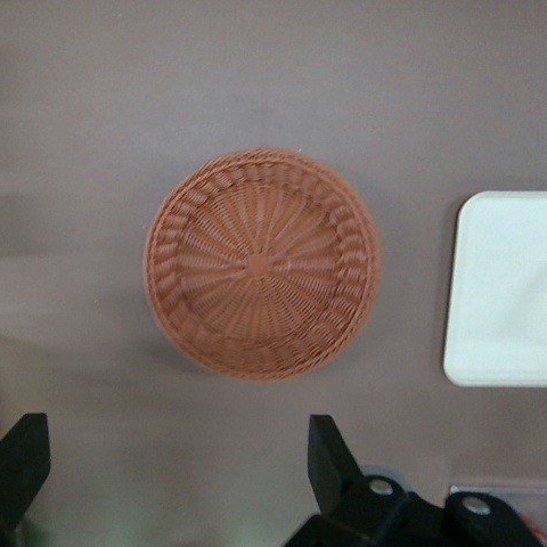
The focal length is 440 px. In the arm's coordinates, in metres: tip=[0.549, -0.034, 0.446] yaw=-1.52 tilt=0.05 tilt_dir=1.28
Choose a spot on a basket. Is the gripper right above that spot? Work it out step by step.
Basket: pixel (261, 259)
Spot straight below the gripper: (218, 270)
Offset right in the image ≈ 0.057 m
Offset up in the image ≈ 0.014 m
Image right, in the arm's axes = (cos(yaw), sin(yaw)) = (cos(-1.52), sin(-1.52)) = (0.051, -0.999)
Image up, in the arm's axes = (-sin(yaw), cos(yaw)) = (0.999, 0.051)
Move = offset right × image right + offset up × image up = 0.057 × (0.051, -0.999) + 0.014 × (0.999, 0.051) = (0.017, -0.056) m
New position = tip + move = (0.549, -0.034) + (0.017, -0.056) = (0.566, -0.090) m
Length of the move = √(0.017² + (-0.056)²) = 0.059 m
Lined up (within 0.02 m)? 0.059 ≥ 0.02, so no
